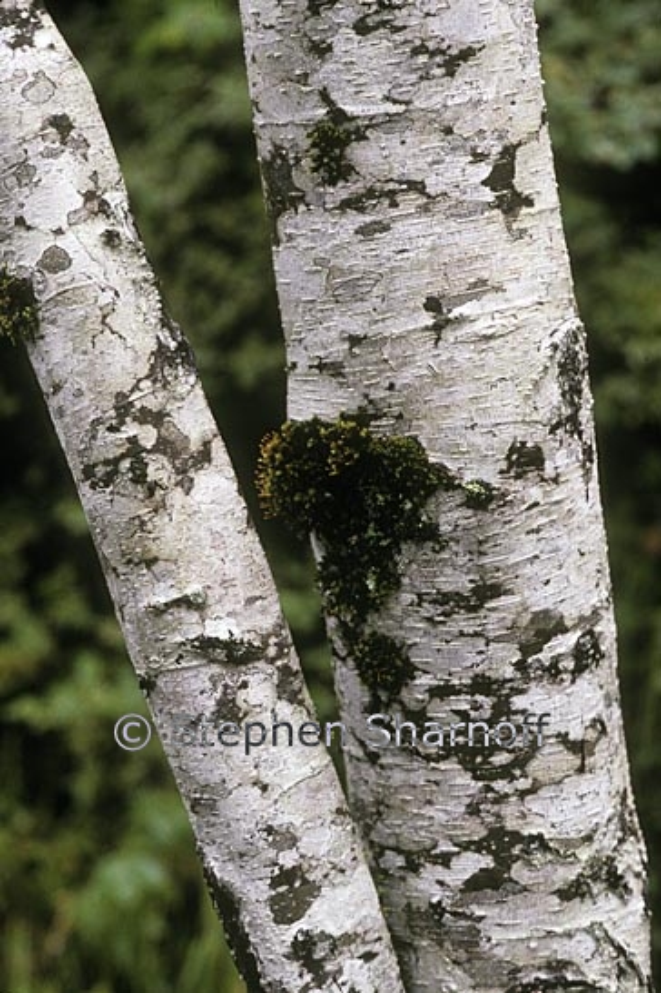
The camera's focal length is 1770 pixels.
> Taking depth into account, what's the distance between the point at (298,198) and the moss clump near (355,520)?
My estimate is 16.9 centimeters.
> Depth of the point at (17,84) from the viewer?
Maybe 87.2 centimeters.
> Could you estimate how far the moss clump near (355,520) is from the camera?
93.1 centimeters.
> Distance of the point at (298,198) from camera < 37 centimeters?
No.
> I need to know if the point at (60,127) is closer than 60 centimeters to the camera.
No.
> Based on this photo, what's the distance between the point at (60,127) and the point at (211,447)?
Somewhere around 17.6 centimeters.
